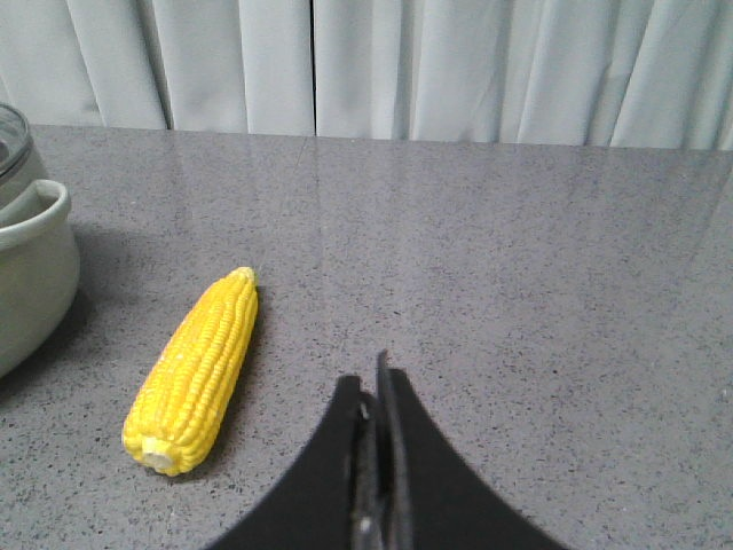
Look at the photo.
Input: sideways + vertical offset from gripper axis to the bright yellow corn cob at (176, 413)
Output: In the gripper frame, pointing the fingers straight at the bright yellow corn cob at (176, 413) calls for a shift of 107 millimeters left and 118 millimeters down.
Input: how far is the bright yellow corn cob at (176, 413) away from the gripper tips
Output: About 231 millimeters from the bright yellow corn cob at (176, 413).
